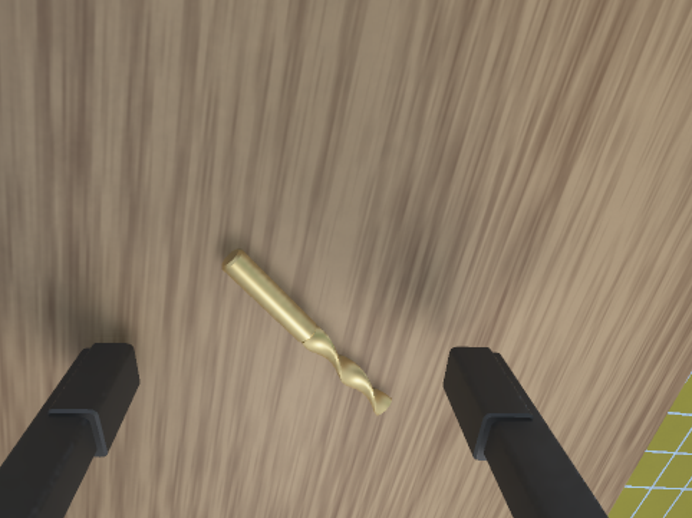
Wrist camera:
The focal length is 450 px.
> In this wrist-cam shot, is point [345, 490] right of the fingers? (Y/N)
Y.
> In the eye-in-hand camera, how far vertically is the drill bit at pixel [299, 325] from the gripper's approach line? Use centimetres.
up by 0.8
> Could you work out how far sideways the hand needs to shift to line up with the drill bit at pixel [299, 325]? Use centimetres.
right by 0.2
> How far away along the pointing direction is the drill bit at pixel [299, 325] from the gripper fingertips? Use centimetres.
0.5
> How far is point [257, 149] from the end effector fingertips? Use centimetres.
5.0
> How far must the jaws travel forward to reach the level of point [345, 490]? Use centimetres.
1.0
